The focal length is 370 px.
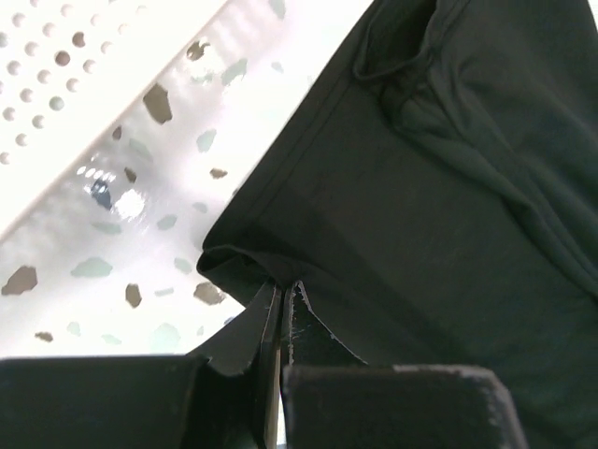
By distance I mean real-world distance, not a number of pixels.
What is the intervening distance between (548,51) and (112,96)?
0.244 m

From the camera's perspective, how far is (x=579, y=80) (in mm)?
230

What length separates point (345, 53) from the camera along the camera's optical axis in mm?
197

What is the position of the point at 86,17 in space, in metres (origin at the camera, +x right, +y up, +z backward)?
(-0.101, 0.097, -0.167)

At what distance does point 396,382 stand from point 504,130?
235 mm

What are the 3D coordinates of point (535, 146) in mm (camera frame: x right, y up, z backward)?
(148, 52, -231)

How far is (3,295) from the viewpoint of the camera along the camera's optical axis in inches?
7.44

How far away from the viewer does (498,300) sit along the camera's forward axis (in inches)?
9.92

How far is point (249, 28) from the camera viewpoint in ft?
0.612

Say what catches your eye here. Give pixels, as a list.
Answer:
- black cloth (281, 282)

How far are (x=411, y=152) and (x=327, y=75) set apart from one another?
66 millimetres

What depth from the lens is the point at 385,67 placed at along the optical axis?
200 millimetres

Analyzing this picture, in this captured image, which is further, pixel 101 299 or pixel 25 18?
pixel 101 299

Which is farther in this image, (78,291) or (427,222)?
(427,222)

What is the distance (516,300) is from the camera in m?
0.255

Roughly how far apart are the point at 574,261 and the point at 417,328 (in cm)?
11.8

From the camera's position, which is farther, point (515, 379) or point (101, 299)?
point (515, 379)

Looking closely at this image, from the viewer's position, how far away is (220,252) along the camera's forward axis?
20.1cm
